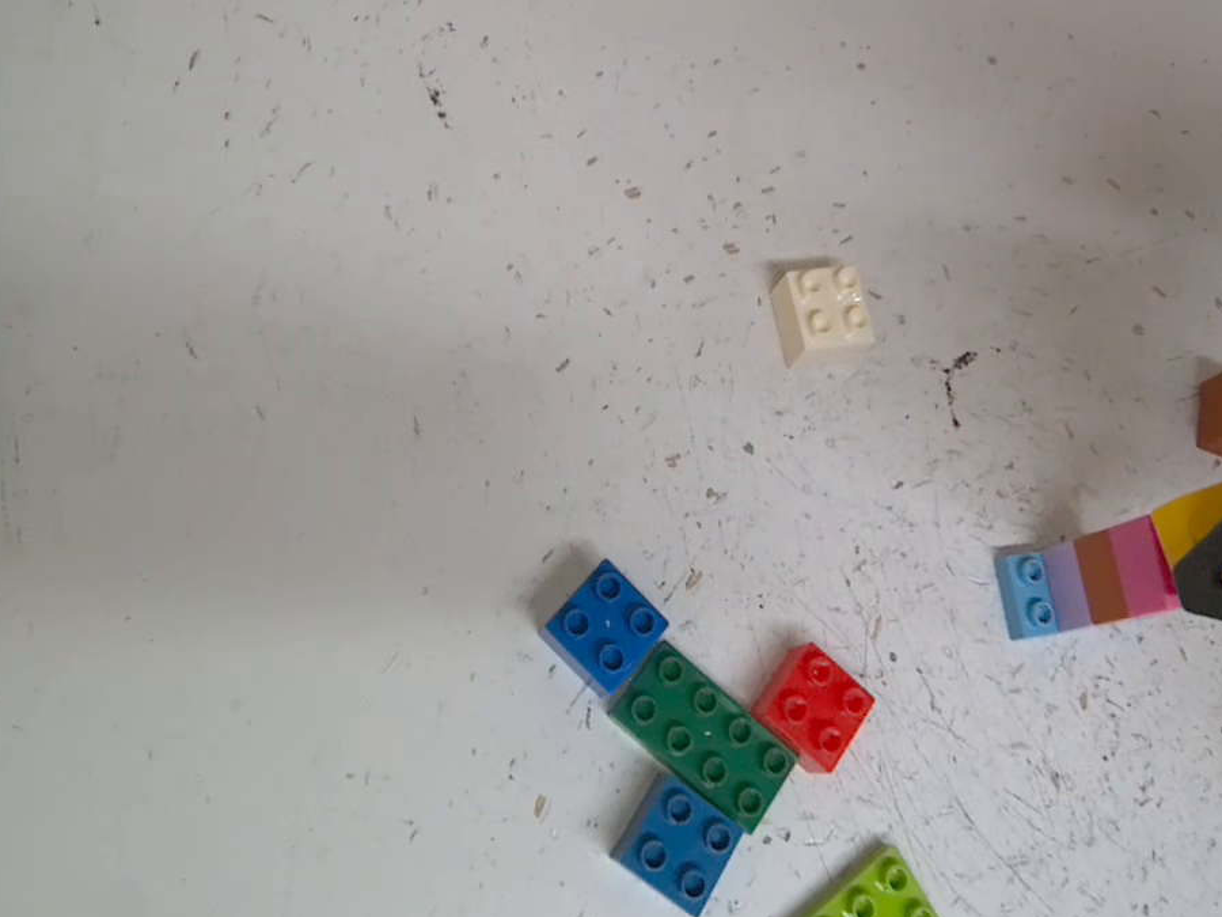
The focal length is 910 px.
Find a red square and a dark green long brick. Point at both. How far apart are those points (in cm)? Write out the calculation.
Red square: at (813, 705), depth ≈ 32.3 cm
Dark green long brick: at (686, 722), depth ≈ 31.5 cm
Gap in the image plane ≈ 4.6 cm
Depth gap = 32.3 − 31.5 = 0.8 cm
Straight-line distance = √(gap in the image plane² + depth gap²) = √(4.6² + 0.8²) = 4.7 cm
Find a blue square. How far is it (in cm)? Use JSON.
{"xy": [678, 847], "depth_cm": 30.2}
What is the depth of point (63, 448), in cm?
29.8
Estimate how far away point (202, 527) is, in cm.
30.3
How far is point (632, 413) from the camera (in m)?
0.35
